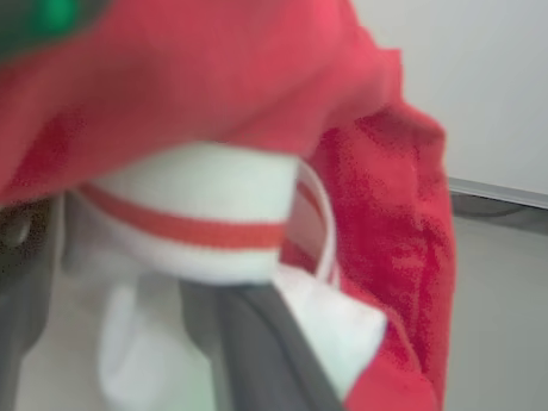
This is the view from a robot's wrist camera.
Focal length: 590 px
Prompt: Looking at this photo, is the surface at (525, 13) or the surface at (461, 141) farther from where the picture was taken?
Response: The surface at (461, 141).

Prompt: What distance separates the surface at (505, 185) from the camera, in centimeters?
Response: 74.1 cm.

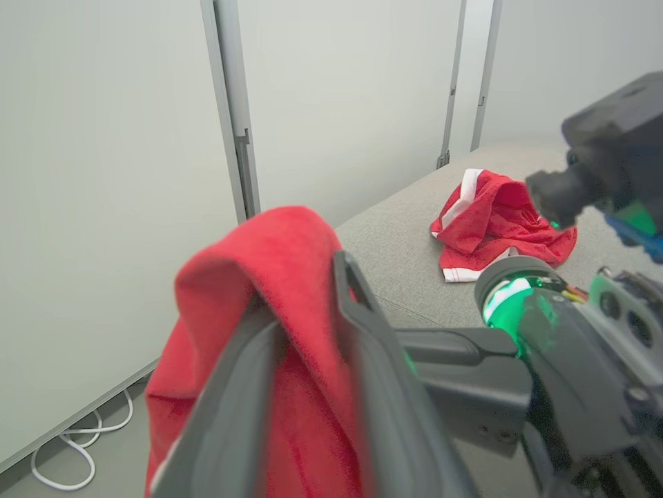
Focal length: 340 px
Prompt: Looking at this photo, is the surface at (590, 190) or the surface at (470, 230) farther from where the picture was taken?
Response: The surface at (470, 230).

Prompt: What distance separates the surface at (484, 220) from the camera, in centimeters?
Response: 45.2 cm.

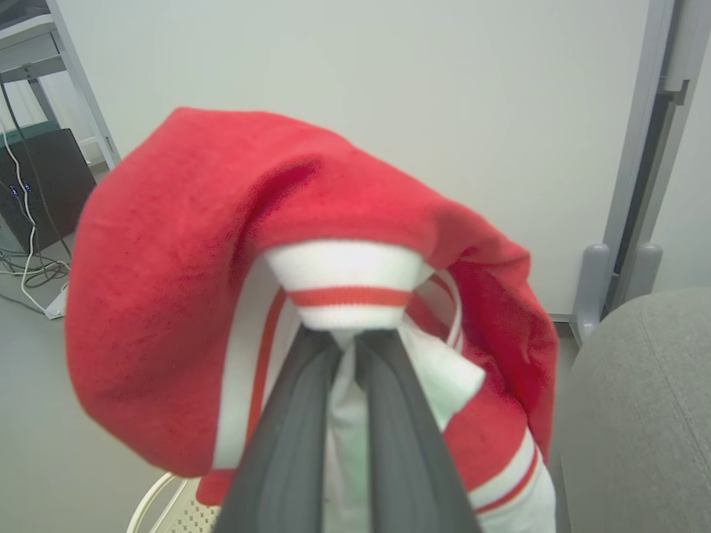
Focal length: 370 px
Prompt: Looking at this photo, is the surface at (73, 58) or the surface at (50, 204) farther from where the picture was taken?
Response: The surface at (50, 204).

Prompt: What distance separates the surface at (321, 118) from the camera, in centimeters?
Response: 62.6 cm.

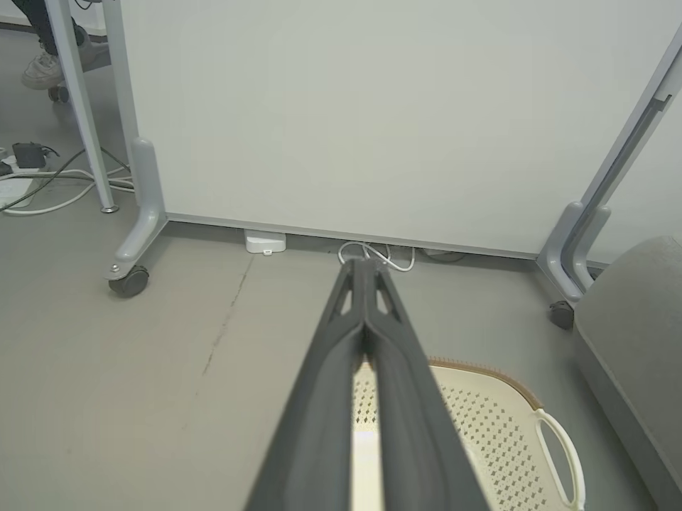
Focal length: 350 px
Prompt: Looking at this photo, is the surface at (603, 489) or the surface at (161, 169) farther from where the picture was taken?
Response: The surface at (161, 169).

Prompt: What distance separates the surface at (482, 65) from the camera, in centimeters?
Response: 59.3 cm.

